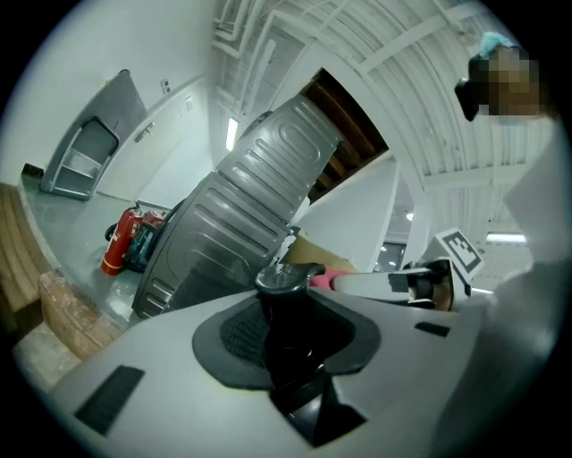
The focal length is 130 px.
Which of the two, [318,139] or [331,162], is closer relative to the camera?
[318,139]

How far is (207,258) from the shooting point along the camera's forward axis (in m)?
0.553

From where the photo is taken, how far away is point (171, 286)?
1.552 ft

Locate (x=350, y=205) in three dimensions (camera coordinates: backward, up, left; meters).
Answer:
(-1.630, 0.252, -0.866)

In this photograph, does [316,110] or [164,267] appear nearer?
[164,267]

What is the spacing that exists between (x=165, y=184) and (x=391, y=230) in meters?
5.368

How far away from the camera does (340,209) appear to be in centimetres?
174.1

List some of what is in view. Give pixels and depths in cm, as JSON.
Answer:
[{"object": "soap dispenser", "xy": [289, 323], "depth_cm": 9.2}, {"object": "cloth", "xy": [321, 279], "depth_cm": 13.5}]

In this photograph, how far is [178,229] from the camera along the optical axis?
500mm

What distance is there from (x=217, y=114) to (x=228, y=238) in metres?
2.853

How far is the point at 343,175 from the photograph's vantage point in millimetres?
1805

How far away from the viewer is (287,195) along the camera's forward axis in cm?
71.5

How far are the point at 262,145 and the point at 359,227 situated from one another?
48.05 inches

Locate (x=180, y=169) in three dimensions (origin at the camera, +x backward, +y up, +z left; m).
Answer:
(-2.417, 1.217, 2.280)

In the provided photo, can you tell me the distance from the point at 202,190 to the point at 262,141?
1.301 ft

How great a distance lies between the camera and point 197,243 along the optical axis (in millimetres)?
535

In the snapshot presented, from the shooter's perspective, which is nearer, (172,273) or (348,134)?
(172,273)

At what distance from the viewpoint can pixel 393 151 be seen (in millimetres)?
1230
